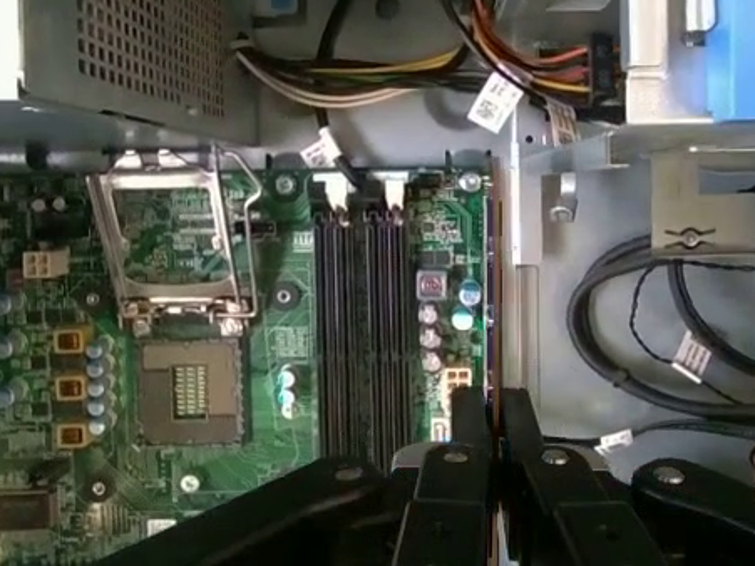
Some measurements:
the open processor socket at 178,382_width: 4cm
